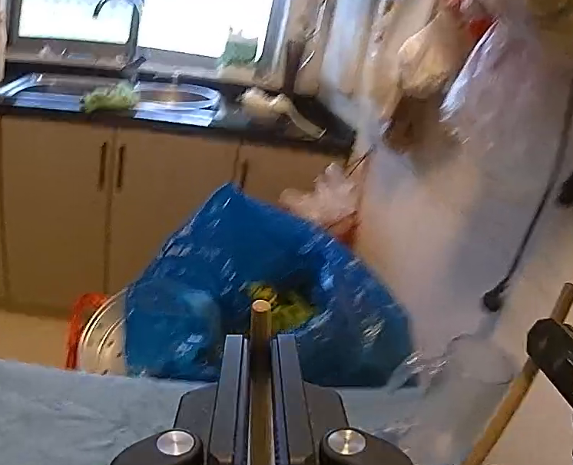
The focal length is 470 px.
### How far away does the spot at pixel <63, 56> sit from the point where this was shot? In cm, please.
Depth: 166.0cm.

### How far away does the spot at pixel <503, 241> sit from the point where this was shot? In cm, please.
Depth: 69.5cm.

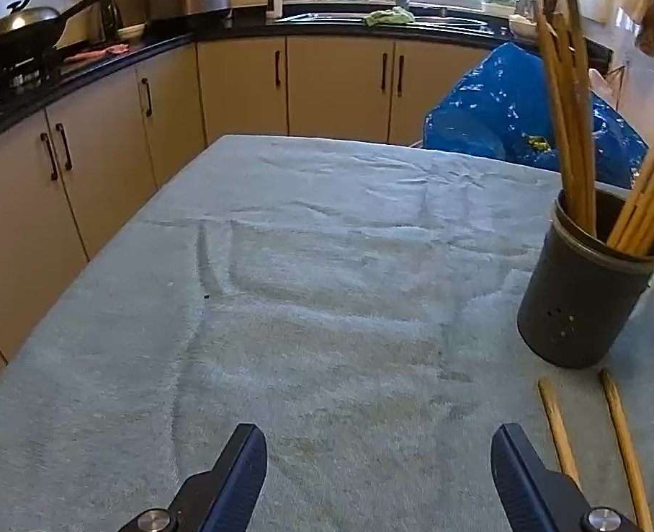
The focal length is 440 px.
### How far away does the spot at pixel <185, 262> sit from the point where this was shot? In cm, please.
Depth: 35.8cm.

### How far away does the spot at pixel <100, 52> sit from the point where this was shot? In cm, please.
Depth: 114.2cm.

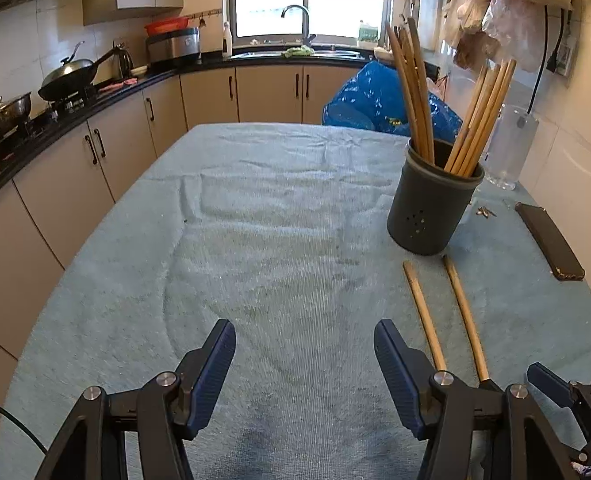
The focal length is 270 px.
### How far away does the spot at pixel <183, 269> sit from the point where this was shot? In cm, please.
Depth: 24.3cm.

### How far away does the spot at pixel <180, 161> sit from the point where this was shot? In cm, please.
Depth: 40.5cm.

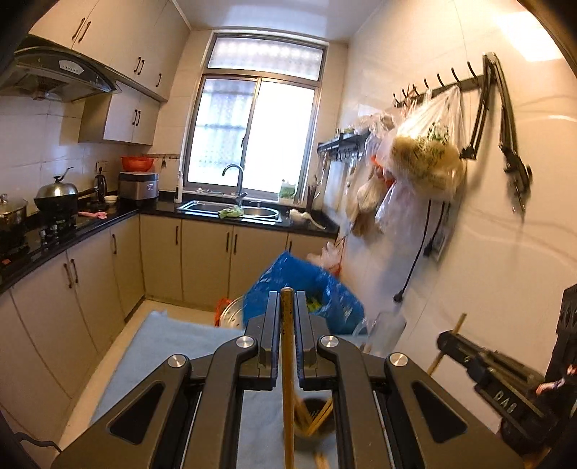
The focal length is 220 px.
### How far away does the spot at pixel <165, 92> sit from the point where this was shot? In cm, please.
Depth: 142.2cm.

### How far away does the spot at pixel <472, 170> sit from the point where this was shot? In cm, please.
Depth: 43.5cm.

